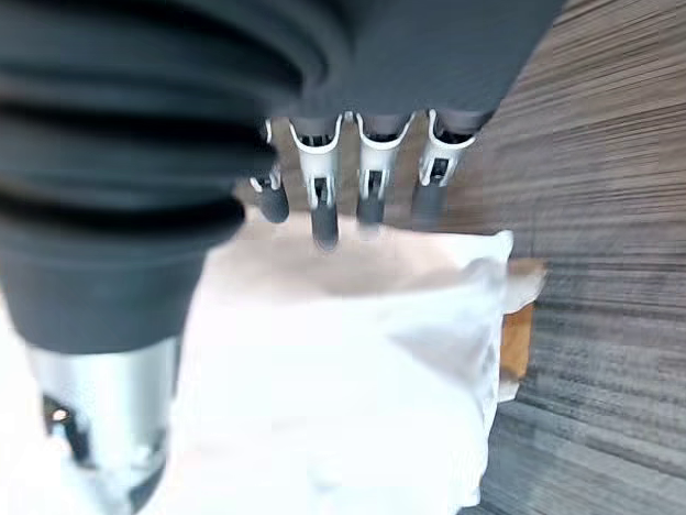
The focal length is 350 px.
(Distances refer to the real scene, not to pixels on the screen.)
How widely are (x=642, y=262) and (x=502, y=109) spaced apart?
33.2 centimetres

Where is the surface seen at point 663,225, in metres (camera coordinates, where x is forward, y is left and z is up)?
(0.480, -0.422, 0.042)

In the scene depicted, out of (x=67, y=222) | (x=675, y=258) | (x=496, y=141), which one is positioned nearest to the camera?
(x=67, y=222)

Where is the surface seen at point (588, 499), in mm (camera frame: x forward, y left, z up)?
(497, -352, -347)

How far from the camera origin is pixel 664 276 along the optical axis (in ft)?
1.550

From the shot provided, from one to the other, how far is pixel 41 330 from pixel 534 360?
63.0cm

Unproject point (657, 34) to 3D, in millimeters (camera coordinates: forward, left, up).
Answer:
(505, -434, 307)

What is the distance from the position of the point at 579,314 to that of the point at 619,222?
0.456 feet

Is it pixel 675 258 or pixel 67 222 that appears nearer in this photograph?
pixel 67 222

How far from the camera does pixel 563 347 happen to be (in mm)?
539

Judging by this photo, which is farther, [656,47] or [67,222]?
[656,47]

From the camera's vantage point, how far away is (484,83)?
0.296 feet

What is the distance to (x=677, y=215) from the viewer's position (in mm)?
472

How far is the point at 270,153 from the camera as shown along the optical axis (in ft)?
0.258

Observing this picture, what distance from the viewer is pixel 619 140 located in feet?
1.718

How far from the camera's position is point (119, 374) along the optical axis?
4.54 inches

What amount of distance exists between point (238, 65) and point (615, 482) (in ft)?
2.207

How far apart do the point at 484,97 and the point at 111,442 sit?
0.174 meters

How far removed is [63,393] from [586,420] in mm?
630

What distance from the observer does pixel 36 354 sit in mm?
108

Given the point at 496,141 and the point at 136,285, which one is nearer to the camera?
the point at 136,285

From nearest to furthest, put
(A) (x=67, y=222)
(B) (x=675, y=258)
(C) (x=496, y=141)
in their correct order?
(A) (x=67, y=222) < (B) (x=675, y=258) < (C) (x=496, y=141)

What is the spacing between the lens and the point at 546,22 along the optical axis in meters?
0.080
